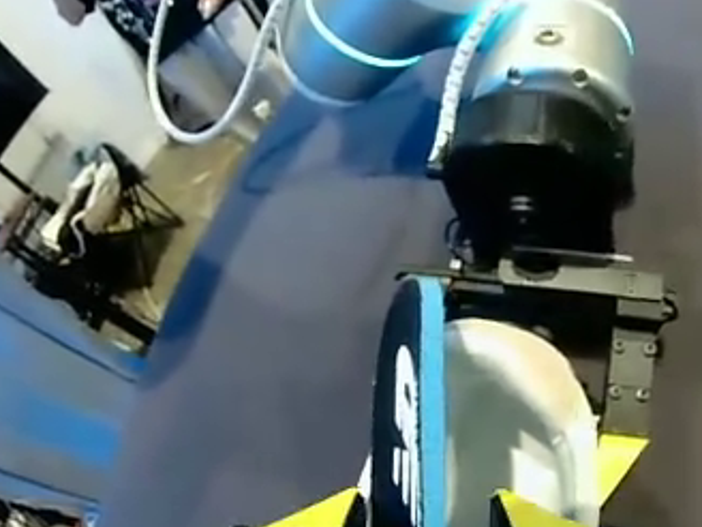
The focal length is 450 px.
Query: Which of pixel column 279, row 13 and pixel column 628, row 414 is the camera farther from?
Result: pixel column 279, row 13
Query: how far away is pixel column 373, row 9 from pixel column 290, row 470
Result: 28.8 cm
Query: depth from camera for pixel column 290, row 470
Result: 26.3 cm
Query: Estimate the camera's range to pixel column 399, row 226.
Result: 33.3 cm
